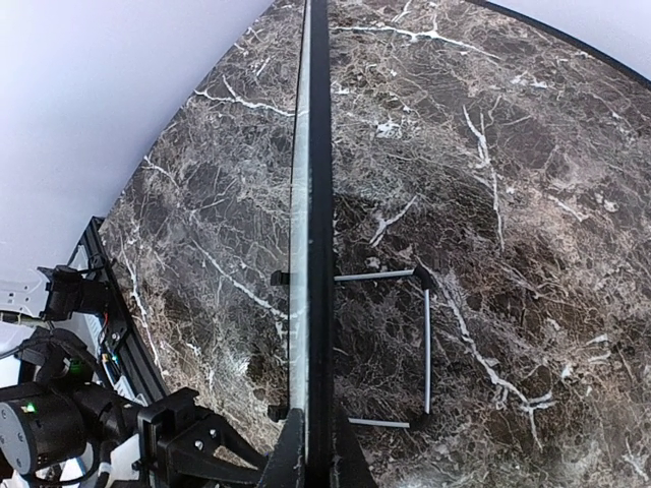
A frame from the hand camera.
<question>Which is farther out, pixel (x=397, y=103) or pixel (x=556, y=321)?</question>
<answer>pixel (x=397, y=103)</answer>
<question>Which is farther out, pixel (x=610, y=256) or pixel (x=45, y=151)?</question>
<answer>pixel (x=45, y=151)</answer>
<question>Tell me the distance between the camera and pixel (x=529, y=384). I need it in millimeters.</question>
<answer>259</answer>
<question>Depth estimate for pixel (x=524, y=402), please. I need it in millimeters.</question>
<answer>257</answer>
<question>How far away from the viewer does pixel (x=222, y=429) sit? I need it in millimeters.</question>
<answer>242</answer>
